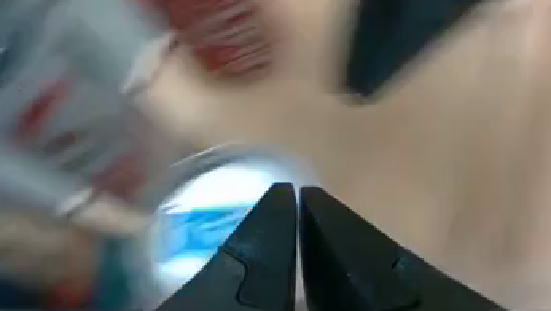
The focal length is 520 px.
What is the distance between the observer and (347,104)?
0.29 meters

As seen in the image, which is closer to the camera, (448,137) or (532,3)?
(448,137)

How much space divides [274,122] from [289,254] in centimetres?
22.7

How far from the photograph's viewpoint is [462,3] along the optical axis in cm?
12.4

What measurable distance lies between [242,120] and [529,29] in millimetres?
192

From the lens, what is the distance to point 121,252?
251 millimetres

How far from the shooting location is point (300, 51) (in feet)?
1.01

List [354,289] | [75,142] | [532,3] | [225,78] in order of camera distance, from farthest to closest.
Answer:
[532,3], [225,78], [75,142], [354,289]

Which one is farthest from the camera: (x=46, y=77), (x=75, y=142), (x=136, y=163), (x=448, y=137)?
(x=448, y=137)

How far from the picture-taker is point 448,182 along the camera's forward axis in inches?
10.55

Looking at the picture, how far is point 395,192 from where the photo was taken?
10.71 inches

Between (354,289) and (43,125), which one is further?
(43,125)

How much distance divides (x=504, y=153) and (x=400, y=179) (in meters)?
0.08

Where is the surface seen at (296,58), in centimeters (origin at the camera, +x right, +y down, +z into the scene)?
(1.3, -5.9, 30.9)

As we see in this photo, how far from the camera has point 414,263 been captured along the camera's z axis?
72 mm

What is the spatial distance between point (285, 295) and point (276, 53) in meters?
0.26

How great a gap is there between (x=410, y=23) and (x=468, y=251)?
0.20 m

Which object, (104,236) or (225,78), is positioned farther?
(225,78)

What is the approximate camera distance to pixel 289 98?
301 mm

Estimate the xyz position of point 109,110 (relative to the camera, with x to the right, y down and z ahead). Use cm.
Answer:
(-6.5, -1.8, 19.9)

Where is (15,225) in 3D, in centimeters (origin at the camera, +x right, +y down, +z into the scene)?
(-9.2, 2.5, 17.9)

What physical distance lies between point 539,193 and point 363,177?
10.4cm

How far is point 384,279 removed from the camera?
0.221ft
